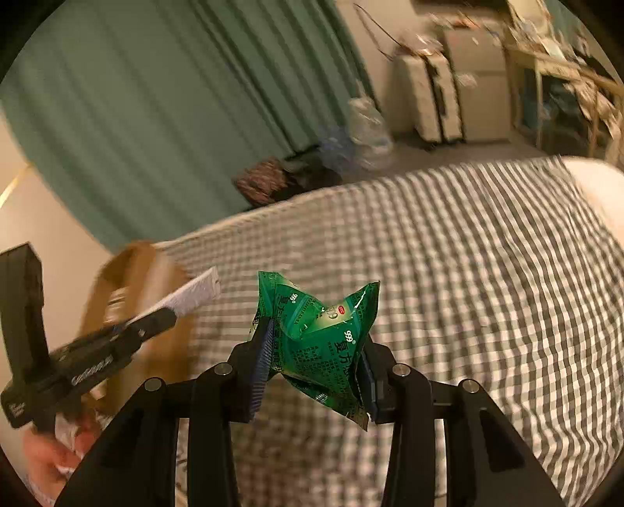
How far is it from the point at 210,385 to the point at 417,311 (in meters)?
0.221

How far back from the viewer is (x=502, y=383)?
145mm

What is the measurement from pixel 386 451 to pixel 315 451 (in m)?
0.071

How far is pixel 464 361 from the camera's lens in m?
0.175

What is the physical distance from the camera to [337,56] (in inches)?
49.61

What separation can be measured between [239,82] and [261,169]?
2.619 feet

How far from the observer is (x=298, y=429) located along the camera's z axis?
0.210 m

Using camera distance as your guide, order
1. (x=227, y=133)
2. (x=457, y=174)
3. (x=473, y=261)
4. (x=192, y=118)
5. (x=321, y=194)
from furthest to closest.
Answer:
(x=227, y=133)
(x=192, y=118)
(x=321, y=194)
(x=457, y=174)
(x=473, y=261)

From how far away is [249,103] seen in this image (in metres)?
1.573

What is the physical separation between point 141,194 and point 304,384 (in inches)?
41.49

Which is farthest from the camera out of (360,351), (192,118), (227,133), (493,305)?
(227,133)

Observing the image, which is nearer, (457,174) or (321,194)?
(457,174)

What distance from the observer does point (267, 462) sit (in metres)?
0.192

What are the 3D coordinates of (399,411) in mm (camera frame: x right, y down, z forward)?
(27, 46, 60)

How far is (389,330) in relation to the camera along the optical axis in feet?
0.766

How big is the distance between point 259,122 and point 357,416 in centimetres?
203.3

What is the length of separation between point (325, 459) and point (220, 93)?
1.878m

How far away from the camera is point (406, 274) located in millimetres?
262

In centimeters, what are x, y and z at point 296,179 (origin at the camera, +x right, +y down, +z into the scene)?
(-11.1, -56.4, 159.4)

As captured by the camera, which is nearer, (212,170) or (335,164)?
(212,170)

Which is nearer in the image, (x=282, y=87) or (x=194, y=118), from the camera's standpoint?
(x=194, y=118)

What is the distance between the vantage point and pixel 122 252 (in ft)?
1.102

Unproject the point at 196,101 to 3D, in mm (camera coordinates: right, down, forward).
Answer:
(-705, -974, 1097)
